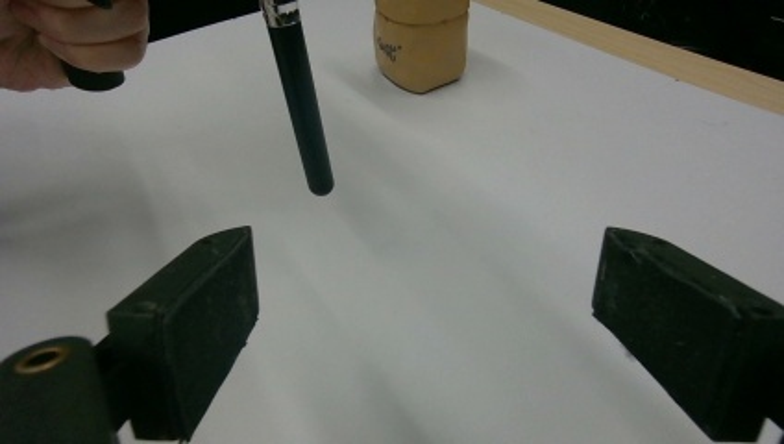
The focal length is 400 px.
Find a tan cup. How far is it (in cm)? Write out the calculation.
Location: (420, 43)
Edge pixels: (376, 47), (466, 47)
Apparent size = 466 - 376 = 90 px
Actual size ≈ 7.3 cm
Distance from the camera = focal length * actual size / apparent size = 400 * 7.3 / 90 = 32.4 cm
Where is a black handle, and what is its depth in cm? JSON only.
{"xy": [302, 102], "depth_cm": 15.1}
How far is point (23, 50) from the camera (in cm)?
20.0
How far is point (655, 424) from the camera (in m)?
0.157
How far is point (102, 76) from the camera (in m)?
0.200
